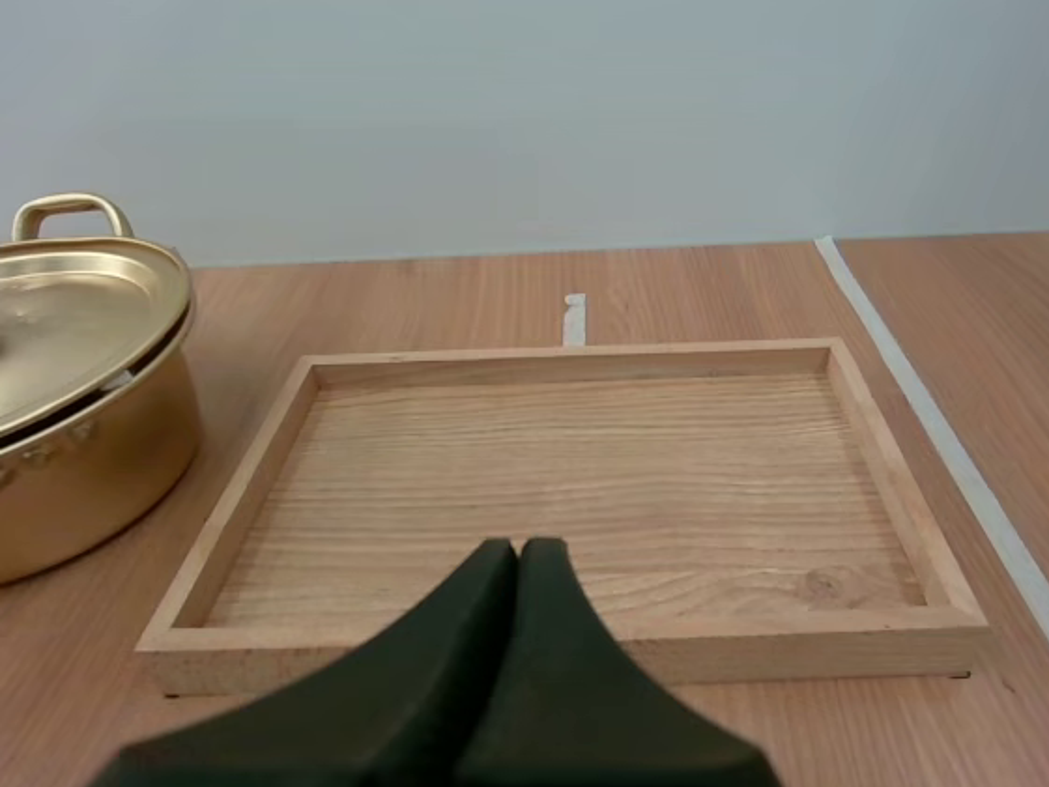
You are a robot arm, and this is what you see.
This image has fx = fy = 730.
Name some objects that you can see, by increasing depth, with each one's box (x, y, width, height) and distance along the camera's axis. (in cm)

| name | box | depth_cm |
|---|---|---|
| gold metal pot | [0, 194, 200, 387] | 25.5 |
| wooden tray | [138, 340, 849, 354] | 27.8 |
| gold pot lid | [0, 194, 191, 245] | 29.3 |

